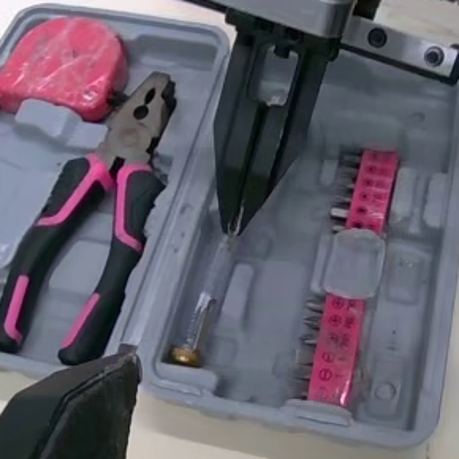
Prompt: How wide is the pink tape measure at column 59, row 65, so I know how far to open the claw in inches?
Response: 2.4 inches

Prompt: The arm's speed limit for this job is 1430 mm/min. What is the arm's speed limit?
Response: The arm's speed limit is 1430 mm/min.

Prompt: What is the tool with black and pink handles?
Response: A pair of pliers

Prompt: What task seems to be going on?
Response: A gripper seems to be picking up or placing a slim, clear tool in a grey toolbox.

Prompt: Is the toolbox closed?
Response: No, it's open.

